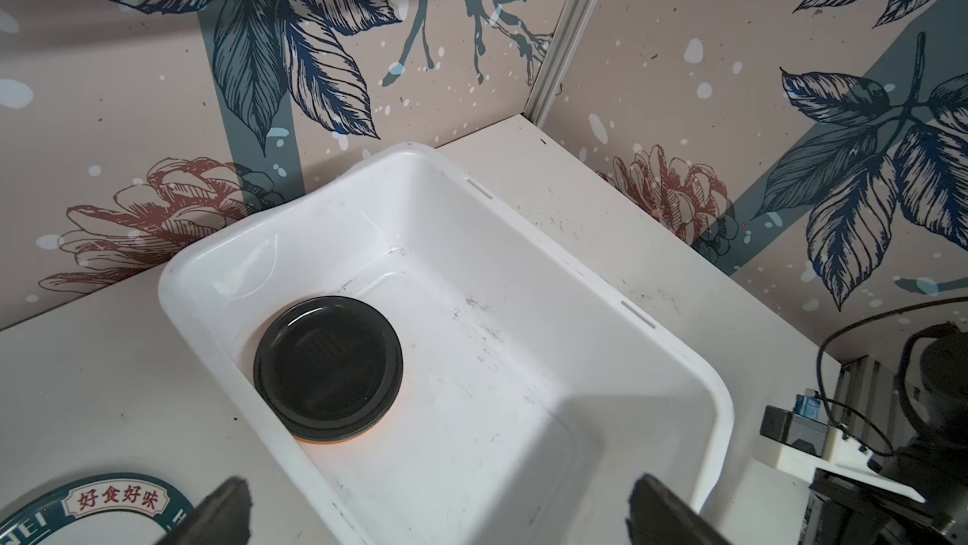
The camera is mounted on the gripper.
**How far are the fingers' ends from the plastic bin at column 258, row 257?**
Roughly 32.1 centimeters.

**What is the remaining forward travel for the fingers to reach the black plate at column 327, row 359?**
Still 27.7 centimeters.

